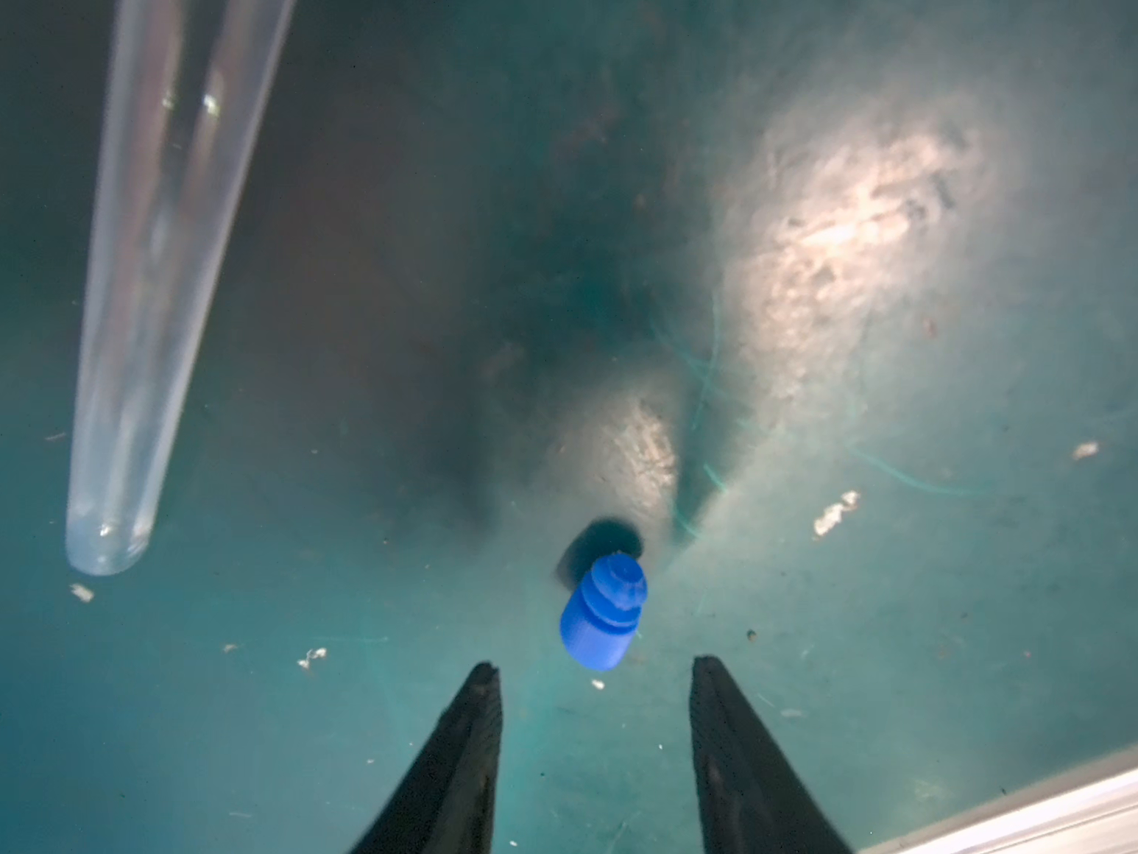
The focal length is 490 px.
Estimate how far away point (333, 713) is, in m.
0.15
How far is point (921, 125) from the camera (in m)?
0.07
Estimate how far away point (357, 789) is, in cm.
18.0
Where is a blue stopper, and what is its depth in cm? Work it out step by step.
Pixel: (601, 615)
Edge pixels: (579, 662), (631, 557)
Size in the image = sqrt((631 - 579)**2 + (662 - 557)**2) = 117 px
True size ~ 2.3 cm
Distance = focal length * true size / size in the image = 490 * 2.3 / 117 = 9.6 cm
